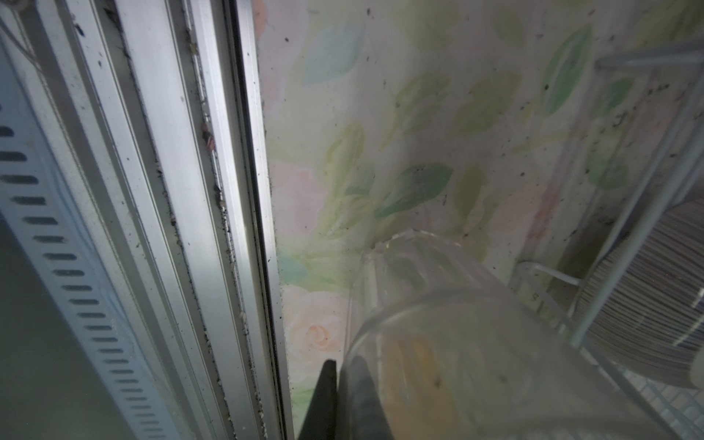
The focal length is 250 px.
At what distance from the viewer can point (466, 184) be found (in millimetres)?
145

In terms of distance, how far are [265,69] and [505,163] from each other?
13.6 centimetres

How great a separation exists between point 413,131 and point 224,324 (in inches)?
6.97

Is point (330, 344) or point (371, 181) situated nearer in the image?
point (371, 181)

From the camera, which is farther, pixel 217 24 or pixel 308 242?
pixel 308 242

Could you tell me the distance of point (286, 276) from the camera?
0.166 meters

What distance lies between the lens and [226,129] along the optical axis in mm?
127

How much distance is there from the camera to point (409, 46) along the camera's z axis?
0.114 meters

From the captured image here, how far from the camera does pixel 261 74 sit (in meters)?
0.116

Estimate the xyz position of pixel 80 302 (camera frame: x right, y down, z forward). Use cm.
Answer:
(-17.6, 4.3, 16.3)

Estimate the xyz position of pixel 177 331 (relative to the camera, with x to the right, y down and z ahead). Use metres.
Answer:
(-0.124, 0.067, 0.182)

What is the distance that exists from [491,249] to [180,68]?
20.1cm

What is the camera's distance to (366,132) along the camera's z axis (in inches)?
5.09

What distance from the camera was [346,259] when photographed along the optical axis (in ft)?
0.533

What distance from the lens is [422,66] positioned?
11.8 centimetres

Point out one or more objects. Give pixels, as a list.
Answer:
- clear glass tumbler (437, 335)

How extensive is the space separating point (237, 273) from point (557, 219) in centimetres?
21.2

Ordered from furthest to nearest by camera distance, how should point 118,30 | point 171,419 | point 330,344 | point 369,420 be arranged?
point 171,419, point 330,344, point 118,30, point 369,420
